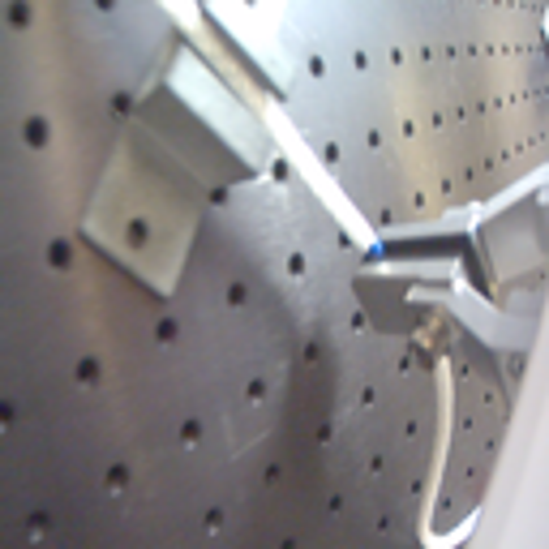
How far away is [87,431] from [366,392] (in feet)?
0.372

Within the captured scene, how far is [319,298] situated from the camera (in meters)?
0.161

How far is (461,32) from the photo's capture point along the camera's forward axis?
22.1 centimetres

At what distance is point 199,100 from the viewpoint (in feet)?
0.325

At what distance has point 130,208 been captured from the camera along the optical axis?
11.5 cm

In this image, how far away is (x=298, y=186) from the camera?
154mm

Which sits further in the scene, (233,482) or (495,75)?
(495,75)

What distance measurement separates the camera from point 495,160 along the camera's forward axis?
0.246m

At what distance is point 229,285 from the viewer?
0.139 m

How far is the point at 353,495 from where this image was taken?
0.176 meters

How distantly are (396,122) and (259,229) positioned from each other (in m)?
0.081

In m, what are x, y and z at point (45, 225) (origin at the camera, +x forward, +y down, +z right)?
(0.105, -0.010, -0.060)

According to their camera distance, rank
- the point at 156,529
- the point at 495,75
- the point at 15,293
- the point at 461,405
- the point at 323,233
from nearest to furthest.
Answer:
the point at 15,293 → the point at 156,529 → the point at 323,233 → the point at 461,405 → the point at 495,75

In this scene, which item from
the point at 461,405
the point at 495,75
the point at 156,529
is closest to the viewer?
the point at 156,529

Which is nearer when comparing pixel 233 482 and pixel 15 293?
pixel 15 293

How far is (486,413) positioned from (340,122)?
16.8 centimetres

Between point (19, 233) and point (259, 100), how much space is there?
6.7 centimetres

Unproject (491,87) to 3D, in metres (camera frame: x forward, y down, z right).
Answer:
(0.242, -0.086, 0.128)

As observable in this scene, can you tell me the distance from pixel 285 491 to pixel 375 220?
87 mm

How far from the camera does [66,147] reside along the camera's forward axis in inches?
4.22

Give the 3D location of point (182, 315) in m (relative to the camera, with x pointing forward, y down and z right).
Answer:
(0.129, 0.008, -0.028)

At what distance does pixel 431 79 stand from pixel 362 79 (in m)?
0.051
